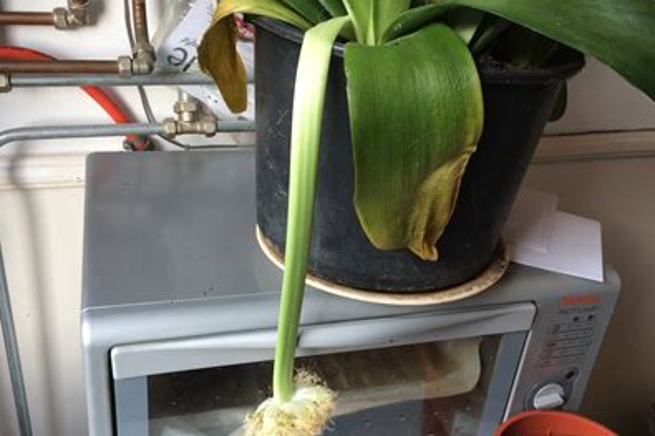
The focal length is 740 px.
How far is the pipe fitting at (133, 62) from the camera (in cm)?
74.0
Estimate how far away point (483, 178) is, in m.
0.521
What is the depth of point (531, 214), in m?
0.720
